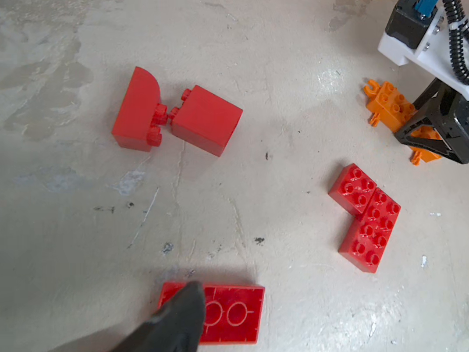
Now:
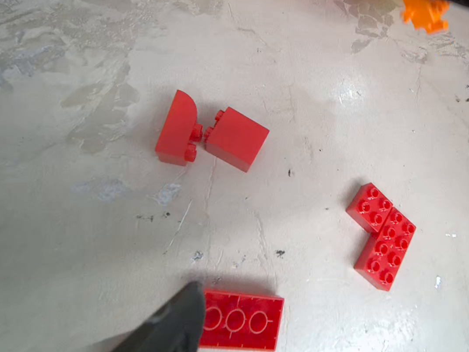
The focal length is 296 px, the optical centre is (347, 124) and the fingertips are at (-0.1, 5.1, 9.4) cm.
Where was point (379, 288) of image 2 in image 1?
[365, 271]
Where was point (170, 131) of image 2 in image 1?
[129, 112]
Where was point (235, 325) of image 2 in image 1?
[212, 318]
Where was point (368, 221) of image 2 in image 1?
[352, 202]
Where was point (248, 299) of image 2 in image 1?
[225, 290]
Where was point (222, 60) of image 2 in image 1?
[188, 37]
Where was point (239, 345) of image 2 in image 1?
[217, 339]
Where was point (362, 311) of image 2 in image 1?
[348, 295]
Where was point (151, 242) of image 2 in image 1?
[113, 235]
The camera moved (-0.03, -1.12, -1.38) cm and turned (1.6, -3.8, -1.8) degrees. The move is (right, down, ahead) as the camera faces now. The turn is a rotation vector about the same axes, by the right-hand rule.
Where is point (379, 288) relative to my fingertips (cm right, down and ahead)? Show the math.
In image 1: (365, 271)
Lens distortion: small
Without the rotation = (365, 271) rotated by (-1.6, 3.8, 1.8) degrees = (380, 283)
Shift in y = 283 - 288 = -5 px, too small to triangulate
Estimated depth ≈ 27.0 cm
Right of the camera ≈ 2.9 cm
Down from the camera ≈ 14.1 cm
From the fingertips = (right, down, depth) - fingertips = (2.9, 14.1, 27.0) - (-0.1, 5.1, 9.4) = (3.0, 9.0, 17.6) cm
Between the fingers? no
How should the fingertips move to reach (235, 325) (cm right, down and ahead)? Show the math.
In image 1: (212, 318)
Lens distortion: small
Without the rotation = (212, 318) rotated by (-1.6, 3.8, 1.8) degrees = (227, 320)
Shift in x = 227 - 235 = -8 px, too small to triangulate
Estimated depth ≈ 20.7 cm
Right of the camera ≈ -7.8 cm
Down from the camera ≈ 13.2 cm
From the fingertips = (right, down, depth) - fingertips = (-7.8, 13.2, 20.7) - (-0.1, 5.1, 9.4) = (-7.7, 8.1, 11.3) cm
Between the fingers? no
